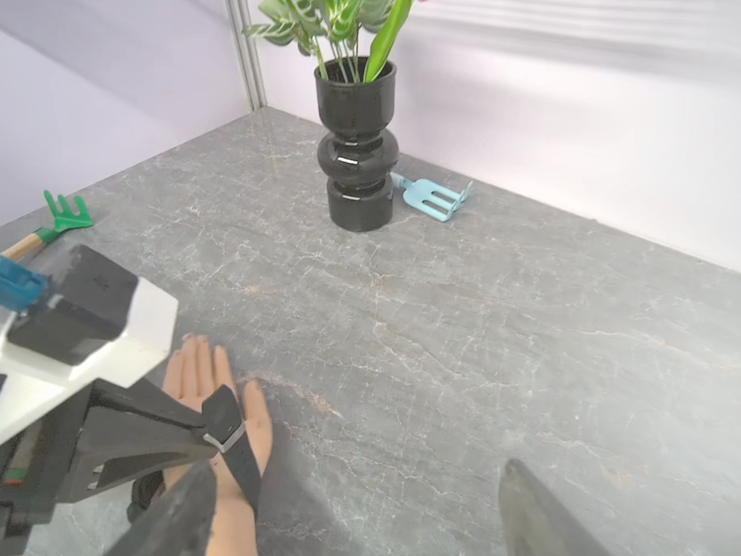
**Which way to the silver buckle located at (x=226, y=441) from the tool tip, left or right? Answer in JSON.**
{"estimate": "left"}

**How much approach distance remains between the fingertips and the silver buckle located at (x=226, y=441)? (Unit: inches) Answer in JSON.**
{"estimate_in": 3.5}

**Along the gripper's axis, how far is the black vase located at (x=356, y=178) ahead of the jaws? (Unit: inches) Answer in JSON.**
{"estimate_in": 15.3}

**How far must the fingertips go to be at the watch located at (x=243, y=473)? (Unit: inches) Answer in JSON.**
{"estimate_in": 7.1}

